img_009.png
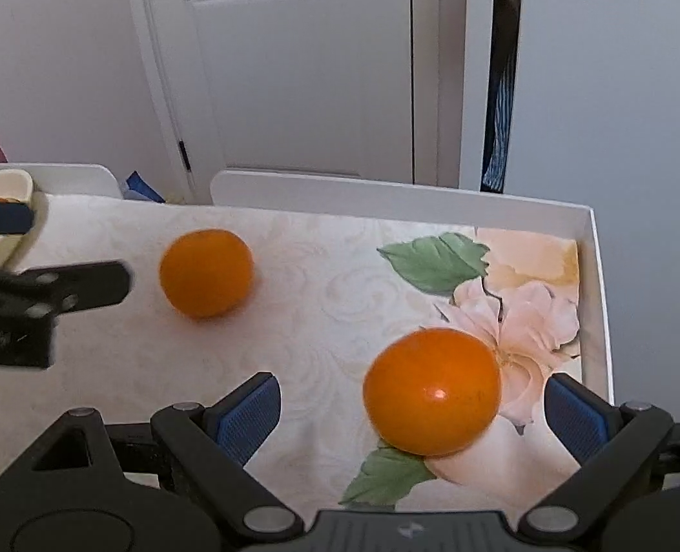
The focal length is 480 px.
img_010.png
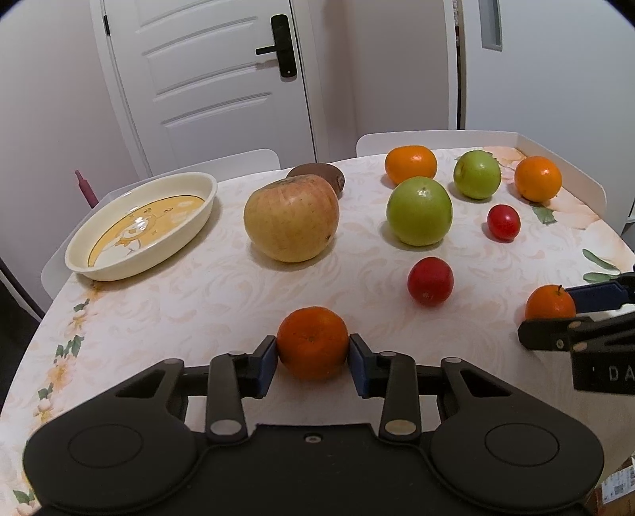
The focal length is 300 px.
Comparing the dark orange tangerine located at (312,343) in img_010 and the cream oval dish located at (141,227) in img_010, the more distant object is the cream oval dish.
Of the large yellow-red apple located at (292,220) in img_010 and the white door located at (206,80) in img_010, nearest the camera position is the large yellow-red apple.
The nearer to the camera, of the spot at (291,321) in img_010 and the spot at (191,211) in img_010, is the spot at (291,321) in img_010.
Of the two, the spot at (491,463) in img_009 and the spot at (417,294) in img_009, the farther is the spot at (417,294) in img_009.
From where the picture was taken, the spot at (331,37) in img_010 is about 87.8 centimeters away.
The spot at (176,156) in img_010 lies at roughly 115.4 centimeters from the camera.
